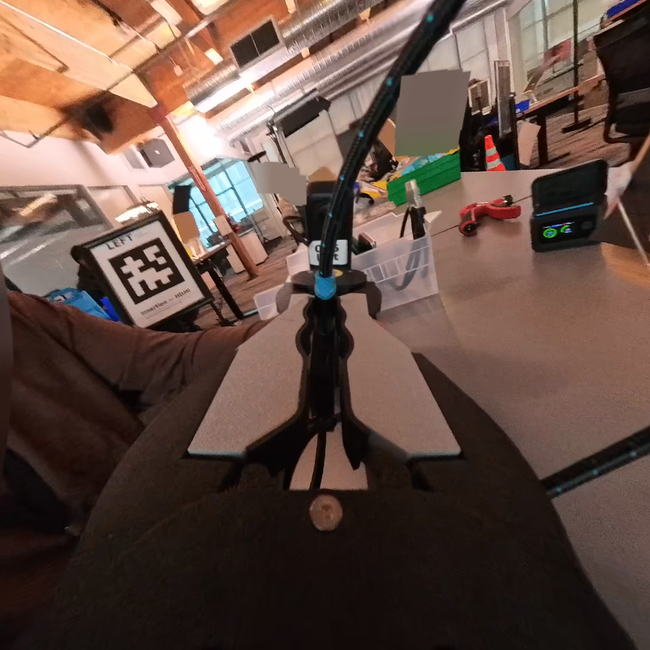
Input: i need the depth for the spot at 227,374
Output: 8.5 cm
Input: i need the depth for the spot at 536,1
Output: 454.7 cm
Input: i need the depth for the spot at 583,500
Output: 15.4 cm
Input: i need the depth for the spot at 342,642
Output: 3.7 cm
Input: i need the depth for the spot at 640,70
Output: 158.7 cm
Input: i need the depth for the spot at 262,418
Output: 7.2 cm
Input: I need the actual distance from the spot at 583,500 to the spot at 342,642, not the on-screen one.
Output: 19.3 cm
